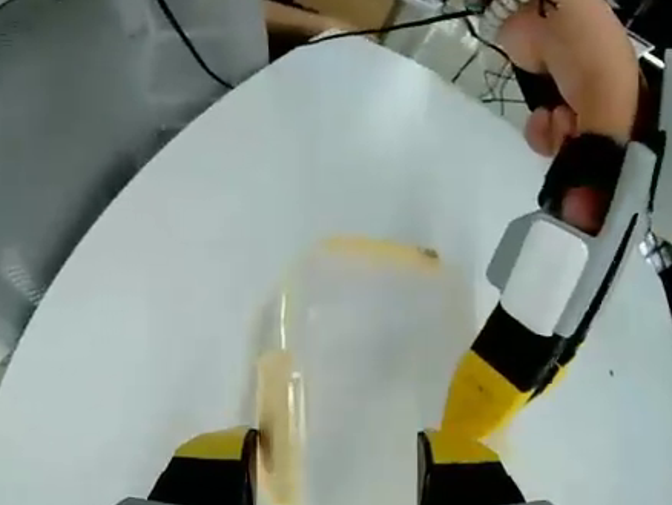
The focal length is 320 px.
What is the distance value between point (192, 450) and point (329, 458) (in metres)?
0.111

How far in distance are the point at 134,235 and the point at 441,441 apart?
22.1cm

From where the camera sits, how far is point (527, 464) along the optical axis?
7.84 inches

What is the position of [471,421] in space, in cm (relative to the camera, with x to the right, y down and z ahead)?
(5.0, 6.0, 9.9)

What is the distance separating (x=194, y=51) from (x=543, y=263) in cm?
35.0

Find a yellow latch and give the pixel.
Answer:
[275, 432]

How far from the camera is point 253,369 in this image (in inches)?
7.10

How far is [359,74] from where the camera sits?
1.460ft

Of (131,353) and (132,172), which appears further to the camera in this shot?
(132,172)

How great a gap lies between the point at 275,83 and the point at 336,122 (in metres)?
0.096

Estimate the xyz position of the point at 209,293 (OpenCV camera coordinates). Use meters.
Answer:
(-0.081, 0.025, 0.196)

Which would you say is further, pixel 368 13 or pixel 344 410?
pixel 368 13

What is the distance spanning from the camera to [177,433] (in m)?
0.144

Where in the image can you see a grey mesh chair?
[59, 117]

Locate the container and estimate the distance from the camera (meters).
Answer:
(358, 409), 0.187 meters

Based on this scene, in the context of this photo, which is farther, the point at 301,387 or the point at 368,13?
the point at 368,13

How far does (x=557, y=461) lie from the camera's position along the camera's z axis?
0.210 meters

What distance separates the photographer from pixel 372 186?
302 mm

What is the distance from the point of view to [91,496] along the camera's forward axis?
102 millimetres

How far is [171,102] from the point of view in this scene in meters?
0.276
